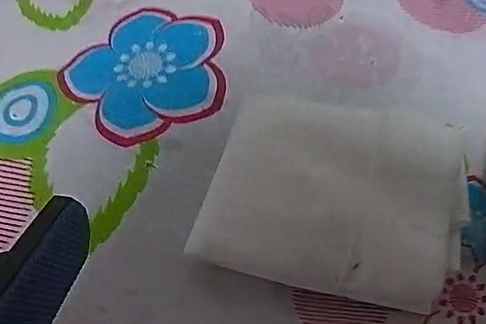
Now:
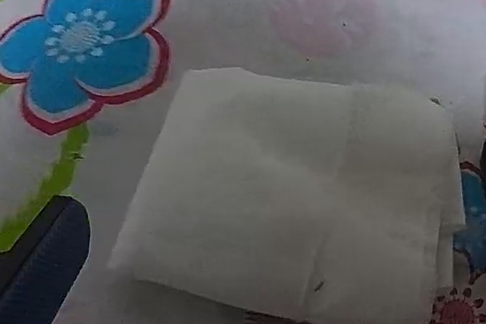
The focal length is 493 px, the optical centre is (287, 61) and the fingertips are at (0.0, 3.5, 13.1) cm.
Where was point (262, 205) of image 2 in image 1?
[309, 204]
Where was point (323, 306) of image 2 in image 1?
[358, 284]
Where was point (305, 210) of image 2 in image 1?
[344, 208]
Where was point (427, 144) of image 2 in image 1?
[441, 159]
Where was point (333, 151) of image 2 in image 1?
[367, 162]
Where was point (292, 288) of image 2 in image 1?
[333, 270]
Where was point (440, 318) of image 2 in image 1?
[449, 298]
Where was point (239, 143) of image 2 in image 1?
[291, 155]
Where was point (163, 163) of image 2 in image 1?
[228, 171]
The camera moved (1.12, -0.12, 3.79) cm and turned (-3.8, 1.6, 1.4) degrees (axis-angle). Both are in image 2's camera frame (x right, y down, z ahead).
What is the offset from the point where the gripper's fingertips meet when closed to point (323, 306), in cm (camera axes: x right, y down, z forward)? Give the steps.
In image 1: (358, 284)
Lens distortion: noticeable, but triangulation still works here
Without the rotation = (358, 284) rotated by (3.8, -1.6, -1.4) degrees = (347, 243)
Shift in y = 243 - 306 = -63 px
Pixels from centre = 243 - 61 = 182 px
Depth = (focal length · move down - pixels from centre · move ahead) / shift = (493 · (-0.12) - 182 · 3.79) / (-63) = (-59.16 - 689.78) / (-63) = -748.94 / (-63) = 11.9 cm
Right of the camera ≈ 0.9 cm
Down from the camera ≈ 6.5 cm
Offset = (right, down, depth) - fingertips = (0.9, 6.5, 11.9) - (0.0, 3.5, 13.1) = (0.9, 3.0, -1.2) cm
Between the fingers? no
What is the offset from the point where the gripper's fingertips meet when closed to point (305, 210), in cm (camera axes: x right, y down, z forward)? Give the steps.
In image 1: (344, 208)
Lens distortion: small
Without the rotation = (344, 208) rotated by (3.8, -1.6, -1.4) degrees = (332, 171)
Shift in y = 171 - 210 = -39 px
Pixels from centre = 171 - 61 = 110 px
Depth = (focal length · move down - pixels from centre · move ahead) / shift = (493 · (-0.12) - 110 · 3.79) / (-39) = (-59.16 - 416.9) / (-39) = -476.06 / (-39) = 12.2 cm
Right of the camera = (x - centre x) · depth / focal length = (305 - 287) · 12.2 / 493 = 0.4 cm
Down from the camera = (y - centre y) · depth / focal length = (210 - 61) · 12.2 / 493 = 3.7 cm
Offset = (right, down, depth) - fingertips = (0.4, 3.7, 12.2) - (0.0, 3.5, 13.1) = (0.4, 0.2, -0.9) cm
Between the fingers? yes
